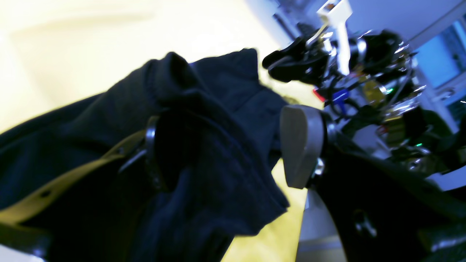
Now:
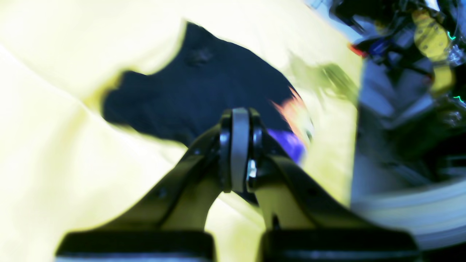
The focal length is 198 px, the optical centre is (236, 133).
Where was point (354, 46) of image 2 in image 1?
[318, 94]
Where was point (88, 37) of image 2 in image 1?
out of view
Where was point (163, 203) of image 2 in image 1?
on the gripper
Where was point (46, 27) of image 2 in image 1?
out of view
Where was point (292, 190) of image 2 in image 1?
on the gripper
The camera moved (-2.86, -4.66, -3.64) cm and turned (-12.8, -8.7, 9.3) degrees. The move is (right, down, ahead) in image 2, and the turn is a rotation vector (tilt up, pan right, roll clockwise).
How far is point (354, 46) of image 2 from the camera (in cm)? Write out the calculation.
Match in image 1: (318, 94)
Lens distortion: small
With the camera's turn undone = (318, 94) rotated by (12.8, 8.7, -9.3) degrees = (352, 22)
Shift in y = 22 - 46 = -24 px
Pixels from centre = 22 - 133 = -111 px
Depth = (focal length × move down - pixels from centre × move ahead) / shift = (198 × (-4.66) - (-111) × (-3.64)) / (-24) = (-922.68 - 404.04) / (-24) = -1326.72 / (-24) = 55.3 cm
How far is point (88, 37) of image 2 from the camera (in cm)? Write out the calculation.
Match in image 1: out of view, so can't triangulate
Estimated depth ≈ 22.6 cm
